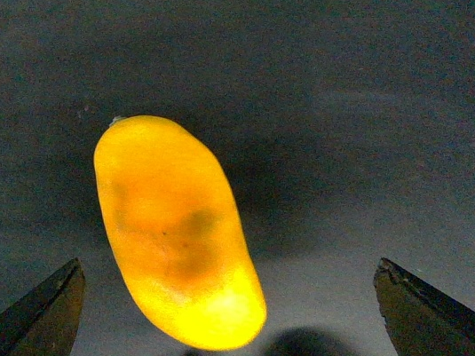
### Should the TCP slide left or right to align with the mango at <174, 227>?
left

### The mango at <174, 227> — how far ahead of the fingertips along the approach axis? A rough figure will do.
~2in

